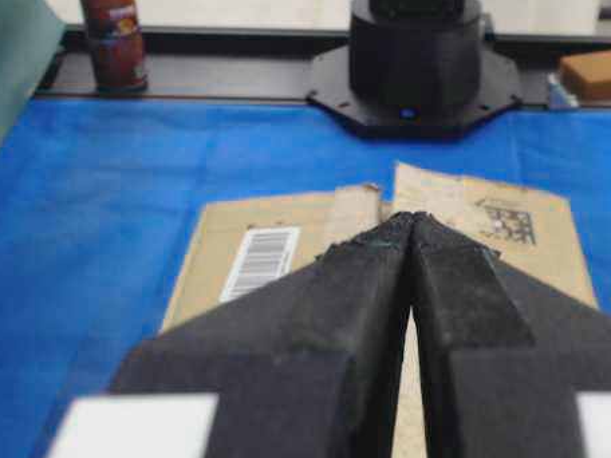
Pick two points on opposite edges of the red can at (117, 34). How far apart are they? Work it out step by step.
True size: about 5.1 cm
Opposite edges: (86, 39), (141, 31)
Size in pixels = sqrt((141 - 86)^2 + (39 - 31)^2) = 56 px
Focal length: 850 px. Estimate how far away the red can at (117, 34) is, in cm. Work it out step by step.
Depth = focal length * true size / size in pixels = 850 * 5.1 / 56 = 77.4 cm
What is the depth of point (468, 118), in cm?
74.7
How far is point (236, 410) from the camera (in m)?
0.067
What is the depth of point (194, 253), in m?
0.439
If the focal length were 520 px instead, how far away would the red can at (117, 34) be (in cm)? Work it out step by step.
Depth = focal length * true size / size in pixels = 520 * 5.1 / 56 = 47.4 cm
